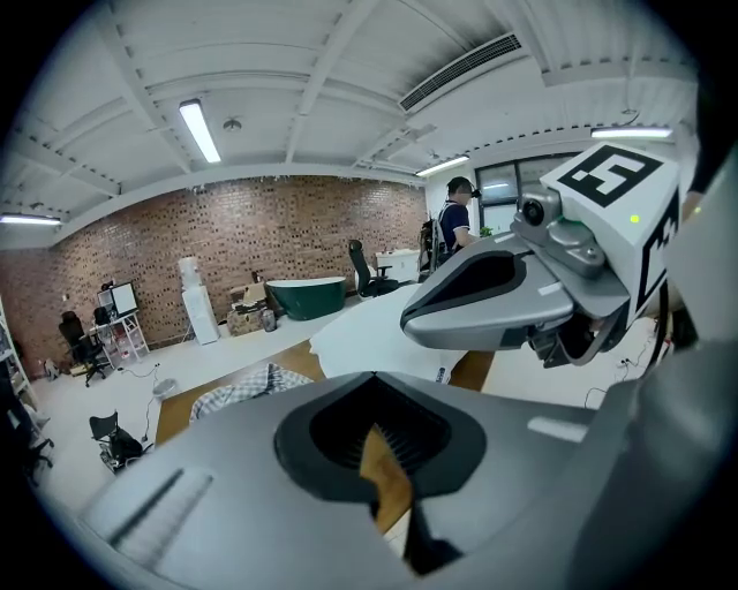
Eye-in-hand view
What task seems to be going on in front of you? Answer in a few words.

Probably handling or folding cloth

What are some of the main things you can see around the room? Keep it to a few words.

Bathtub, office chairs, water dispenser, cloths, table, person

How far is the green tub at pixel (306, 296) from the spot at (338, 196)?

2.16 m

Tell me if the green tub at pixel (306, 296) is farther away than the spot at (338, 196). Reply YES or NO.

NO

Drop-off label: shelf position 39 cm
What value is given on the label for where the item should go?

The label gives a shelf position of 39 cm.

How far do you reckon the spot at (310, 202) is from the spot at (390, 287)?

2.19 m

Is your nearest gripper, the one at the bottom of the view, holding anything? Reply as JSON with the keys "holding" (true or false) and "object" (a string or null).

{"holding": false, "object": null}

